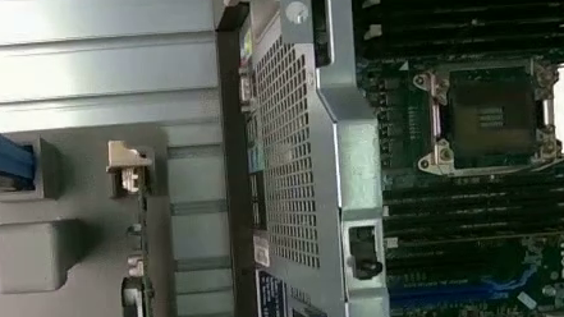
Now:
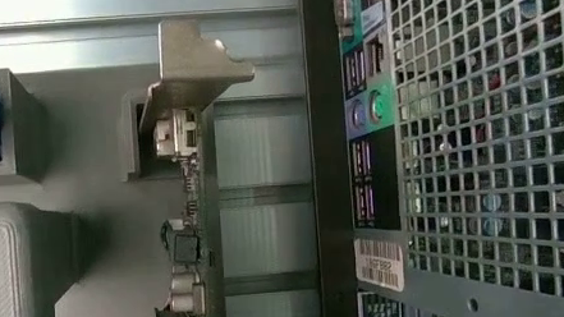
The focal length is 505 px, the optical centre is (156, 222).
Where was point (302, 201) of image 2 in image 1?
[223, 211]
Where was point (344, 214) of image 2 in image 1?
[247, 219]
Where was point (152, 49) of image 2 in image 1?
[126, 114]
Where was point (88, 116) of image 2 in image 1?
[87, 157]
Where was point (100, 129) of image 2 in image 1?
[94, 165]
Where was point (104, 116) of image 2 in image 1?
[97, 157]
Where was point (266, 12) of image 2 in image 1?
[201, 89]
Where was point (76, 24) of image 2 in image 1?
[79, 98]
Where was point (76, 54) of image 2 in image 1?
[79, 117]
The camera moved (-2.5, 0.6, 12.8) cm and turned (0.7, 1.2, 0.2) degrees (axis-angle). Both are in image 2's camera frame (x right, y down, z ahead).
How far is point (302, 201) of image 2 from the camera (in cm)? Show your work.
Match in image 1: (223, 211)
Lens distortion: small
Without the rotation = (223, 211) rotated by (-0.7, -1.2, -0.2) degrees = (212, 217)
Disparity in x = 212 - 302 = -90 px
Pixels from centre = 212 - 156 = 56 px
Depth = (focal length × move right - pixels from centre × move ahead) / disparity = (505 × (-2.5) - 56 × 12.8) / (-90) = (-1262.5 - 716.8) / (-90) = -1979.3 / (-90) = 22.0 cm
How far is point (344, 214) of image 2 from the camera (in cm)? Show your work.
Match in image 1: (247, 219)
Lens distortion: small
Without the rotation = (247, 219) rotated by (-0.7, -1.2, -0.2) degrees = (236, 225)
Disparity in x = 236 - 344 = -108 px
Pixels from centre = 236 - 156 = 80 px
Depth = (focal length × move right - pixels from centre × move ahead) / disparity = (505 × (-2.5) - 80 × 12.8) / (-108) = (-1262.5 - 1024) / (-108) = -2286.5 / (-108) = 21.2 cm
